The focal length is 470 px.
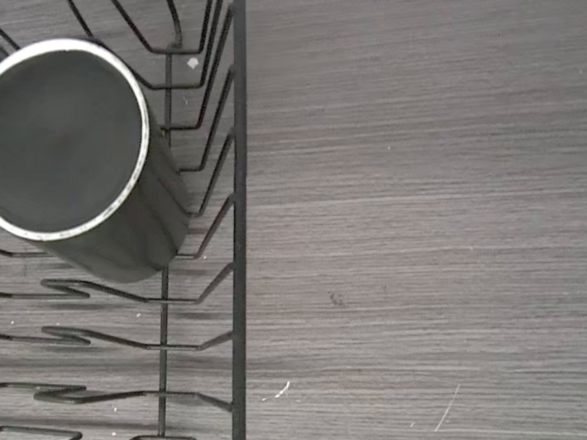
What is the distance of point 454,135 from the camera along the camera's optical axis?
322mm

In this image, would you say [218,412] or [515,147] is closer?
[218,412]

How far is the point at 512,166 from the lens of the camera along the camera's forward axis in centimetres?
31.5

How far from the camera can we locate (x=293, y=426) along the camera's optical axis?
273mm

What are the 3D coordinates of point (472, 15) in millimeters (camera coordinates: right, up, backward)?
(109, 117, -344)

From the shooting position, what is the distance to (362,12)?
34.8 cm

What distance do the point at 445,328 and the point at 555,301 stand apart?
0.062 metres

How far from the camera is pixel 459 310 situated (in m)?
0.291

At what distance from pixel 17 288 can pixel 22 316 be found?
18mm

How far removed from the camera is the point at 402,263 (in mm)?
300

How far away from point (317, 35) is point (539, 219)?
177mm

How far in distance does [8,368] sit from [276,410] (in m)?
0.178

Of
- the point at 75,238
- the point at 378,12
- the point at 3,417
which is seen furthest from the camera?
the point at 378,12

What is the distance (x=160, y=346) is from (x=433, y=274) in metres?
0.169

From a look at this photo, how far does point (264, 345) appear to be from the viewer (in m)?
0.287

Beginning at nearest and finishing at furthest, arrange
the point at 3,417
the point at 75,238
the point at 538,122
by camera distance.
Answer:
the point at 75,238 < the point at 3,417 < the point at 538,122

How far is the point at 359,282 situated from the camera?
29.7 centimetres

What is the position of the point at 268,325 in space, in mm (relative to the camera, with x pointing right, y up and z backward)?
(-17, -63, -290)

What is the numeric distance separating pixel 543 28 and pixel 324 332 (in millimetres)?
222

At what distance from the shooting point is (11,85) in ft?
0.634

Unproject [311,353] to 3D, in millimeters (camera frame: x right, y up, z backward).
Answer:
(9, -77, -285)

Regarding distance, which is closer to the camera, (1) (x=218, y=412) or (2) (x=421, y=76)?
(1) (x=218, y=412)

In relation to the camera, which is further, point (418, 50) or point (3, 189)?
point (418, 50)
